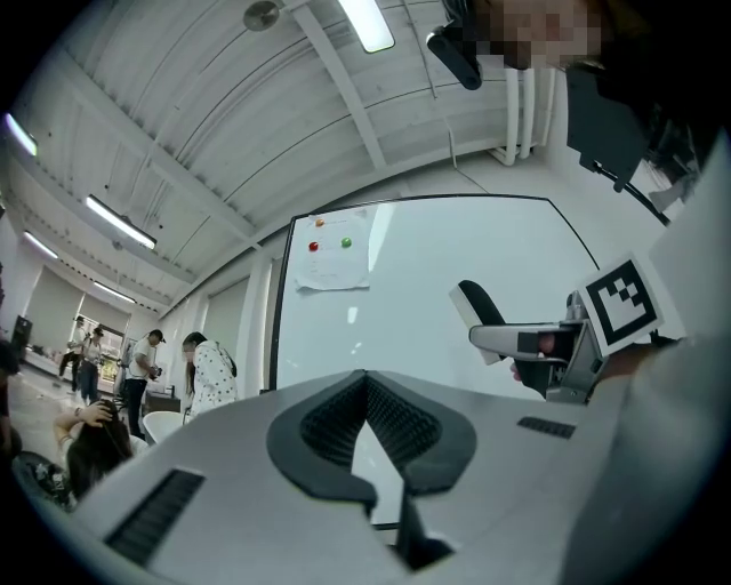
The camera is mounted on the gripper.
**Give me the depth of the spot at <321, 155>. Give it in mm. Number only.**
1345

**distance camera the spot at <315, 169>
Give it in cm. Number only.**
145.7

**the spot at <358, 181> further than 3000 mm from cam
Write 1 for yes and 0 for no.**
0

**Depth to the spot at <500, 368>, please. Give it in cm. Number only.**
31.0

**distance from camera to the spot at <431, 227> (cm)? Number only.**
51.0

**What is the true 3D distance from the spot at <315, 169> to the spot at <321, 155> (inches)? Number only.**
6.0

